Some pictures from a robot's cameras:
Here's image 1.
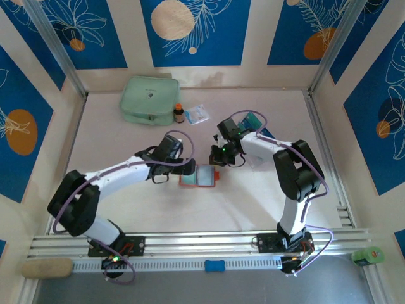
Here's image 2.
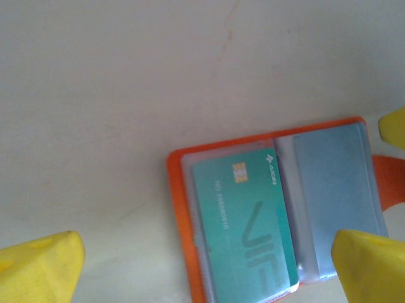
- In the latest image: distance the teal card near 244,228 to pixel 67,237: 3.5 inches
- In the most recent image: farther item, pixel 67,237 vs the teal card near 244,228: the teal card near 244,228
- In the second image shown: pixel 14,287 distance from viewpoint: 2.5 inches
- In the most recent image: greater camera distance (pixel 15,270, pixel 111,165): pixel 111,165
